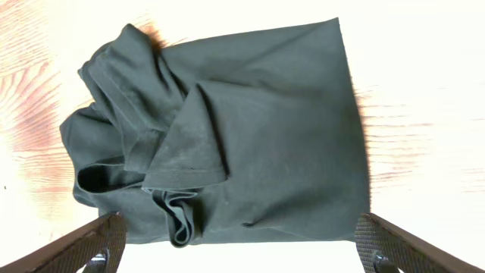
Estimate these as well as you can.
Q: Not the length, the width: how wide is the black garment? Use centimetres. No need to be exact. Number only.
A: 23
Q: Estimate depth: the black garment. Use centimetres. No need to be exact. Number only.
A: 25
